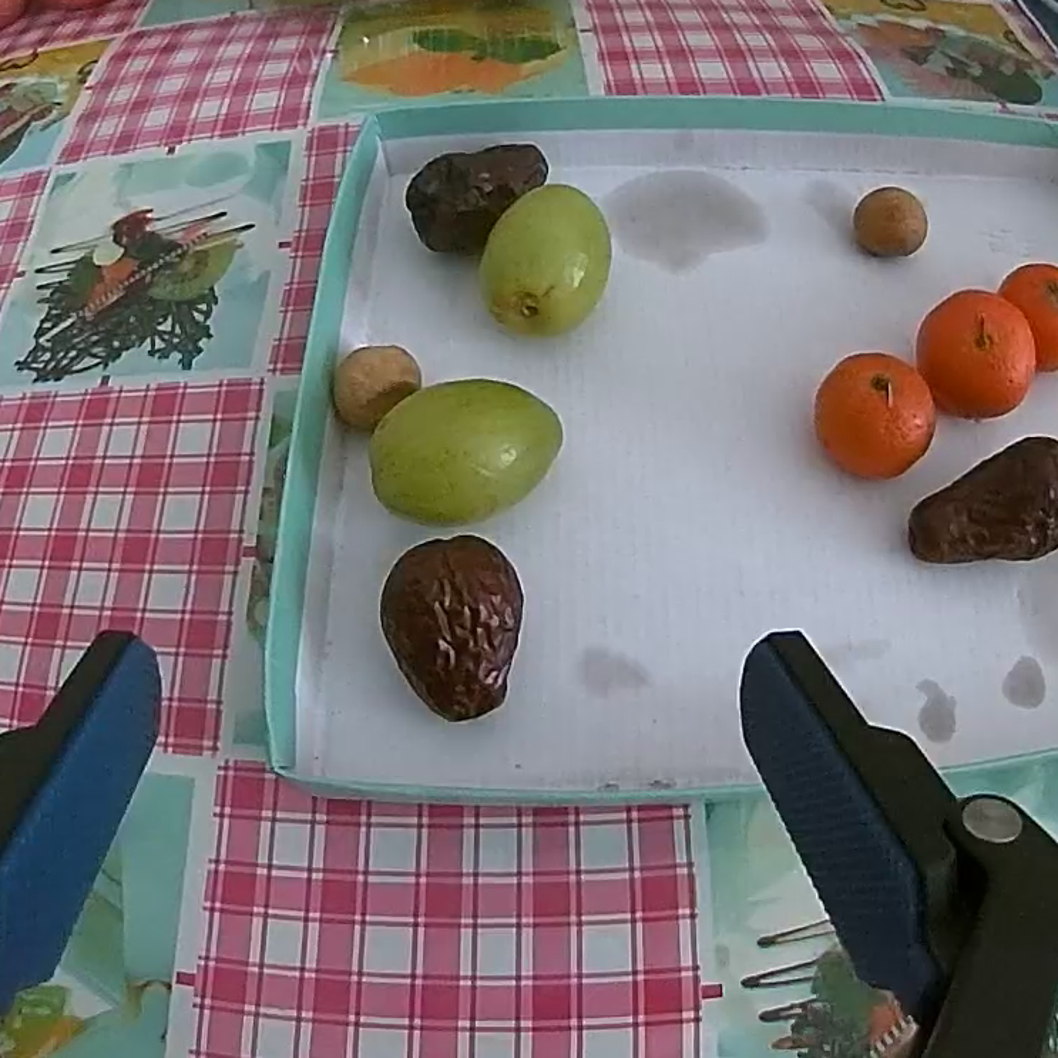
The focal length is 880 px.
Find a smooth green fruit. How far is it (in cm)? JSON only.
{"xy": [460, 450], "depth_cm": 22.2}
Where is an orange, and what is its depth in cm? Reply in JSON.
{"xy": [872, 412], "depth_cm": 21.8}
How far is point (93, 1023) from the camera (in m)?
0.171
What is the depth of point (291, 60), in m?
0.380
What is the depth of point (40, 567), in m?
0.253
